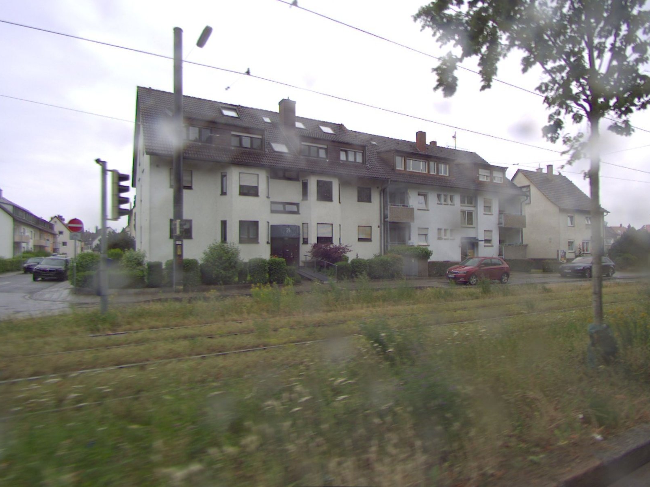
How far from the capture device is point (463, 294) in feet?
41.8

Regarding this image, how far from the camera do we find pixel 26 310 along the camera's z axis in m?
9.54

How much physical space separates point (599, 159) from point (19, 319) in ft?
34.6

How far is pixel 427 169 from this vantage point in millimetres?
32911

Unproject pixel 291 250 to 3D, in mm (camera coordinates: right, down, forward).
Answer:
(-2150, 450, 26161)

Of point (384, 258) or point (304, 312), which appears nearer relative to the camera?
point (304, 312)

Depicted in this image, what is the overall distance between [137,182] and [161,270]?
1136 cm

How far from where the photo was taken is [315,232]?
86.6 ft

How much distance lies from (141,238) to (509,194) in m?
32.3

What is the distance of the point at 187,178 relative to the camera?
76.5ft

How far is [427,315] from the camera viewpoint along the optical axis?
8.87m

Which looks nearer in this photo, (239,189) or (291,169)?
(239,189)

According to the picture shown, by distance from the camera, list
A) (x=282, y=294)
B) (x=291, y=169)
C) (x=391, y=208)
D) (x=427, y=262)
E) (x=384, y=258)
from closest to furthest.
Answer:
(x=282, y=294)
(x=384, y=258)
(x=427, y=262)
(x=291, y=169)
(x=391, y=208)

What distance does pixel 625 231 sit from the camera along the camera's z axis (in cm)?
3868

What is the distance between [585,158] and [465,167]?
33.5 meters

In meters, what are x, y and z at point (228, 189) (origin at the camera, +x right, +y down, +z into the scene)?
(-5.66, -3.03, 23.71)

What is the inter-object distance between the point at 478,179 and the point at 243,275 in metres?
24.2

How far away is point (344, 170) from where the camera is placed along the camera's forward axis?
27135 mm

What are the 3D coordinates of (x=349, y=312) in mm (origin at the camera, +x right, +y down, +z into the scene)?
(614, 1616, 9760)

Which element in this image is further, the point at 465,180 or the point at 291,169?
the point at 465,180

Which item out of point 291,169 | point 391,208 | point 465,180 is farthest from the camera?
point 465,180

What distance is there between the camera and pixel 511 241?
36.1 meters

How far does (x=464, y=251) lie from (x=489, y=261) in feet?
41.5
